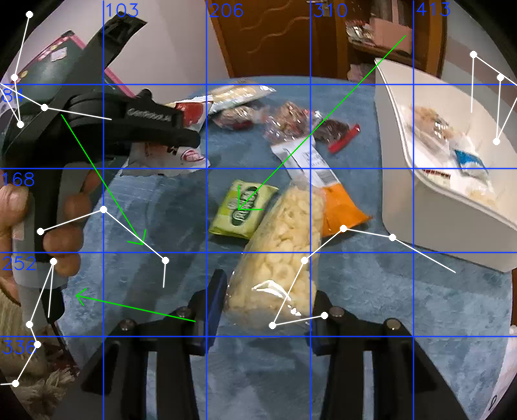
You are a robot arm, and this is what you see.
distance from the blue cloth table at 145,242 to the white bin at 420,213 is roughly 265 mm
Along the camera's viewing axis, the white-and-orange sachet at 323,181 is 174 mm out.
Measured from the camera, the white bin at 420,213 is 105 mm away.
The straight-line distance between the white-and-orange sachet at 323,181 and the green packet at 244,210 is 78 mm.
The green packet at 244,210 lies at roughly 178 mm from the camera.
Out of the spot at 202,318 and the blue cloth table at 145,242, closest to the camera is the spot at 202,318.
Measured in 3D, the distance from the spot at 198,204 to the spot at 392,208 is 194 mm.
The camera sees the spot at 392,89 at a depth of 238 mm.
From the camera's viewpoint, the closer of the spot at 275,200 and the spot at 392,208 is the spot at 392,208.
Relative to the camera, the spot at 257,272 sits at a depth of 94 mm.
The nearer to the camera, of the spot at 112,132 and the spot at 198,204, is the spot at 112,132.
